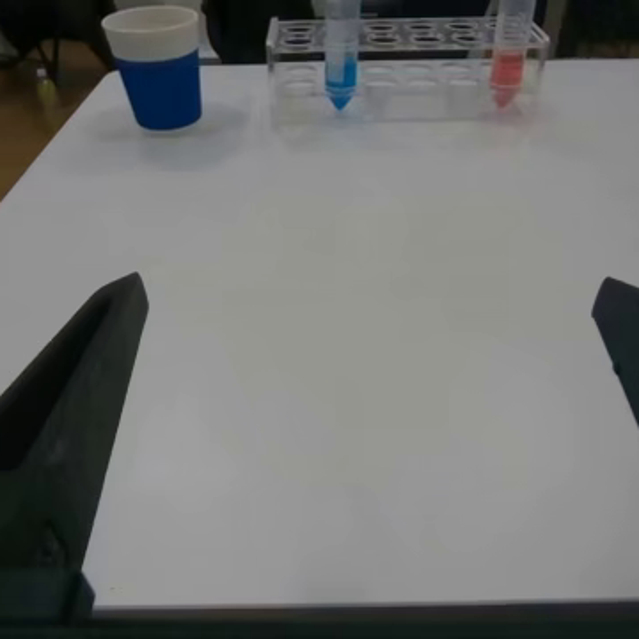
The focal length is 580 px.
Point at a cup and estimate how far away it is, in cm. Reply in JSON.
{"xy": [151, 32], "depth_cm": 43.8}
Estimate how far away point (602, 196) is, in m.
0.422
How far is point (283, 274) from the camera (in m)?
0.358
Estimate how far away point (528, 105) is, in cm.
54.0
